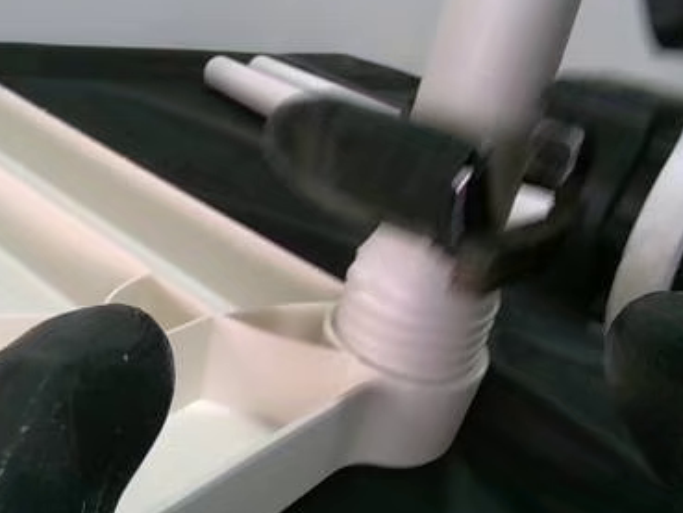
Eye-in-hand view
<question>Guess how far the spot at (456, 399) is from the lens. Report lengths in inches.</question>
<answer>Around 8.7 in.</answer>
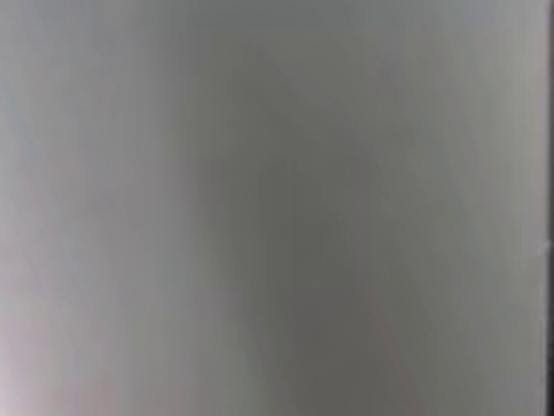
<question>Guess how far the spot at (360, 67) is from the lens. Report lengths in inches.</question>
<answer>Around 1.8 in.</answer>
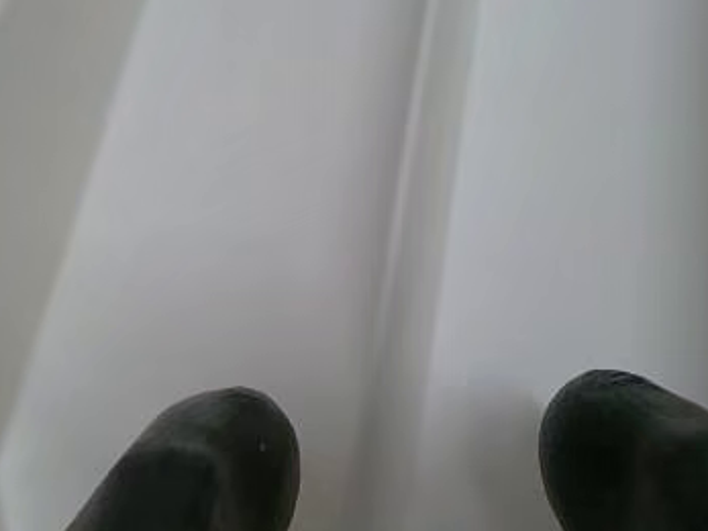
<question>Guess how far the spot at (96, 250) is from the lens. Report lengths in inches.</question>
<answer>Around 5.9 in.</answer>
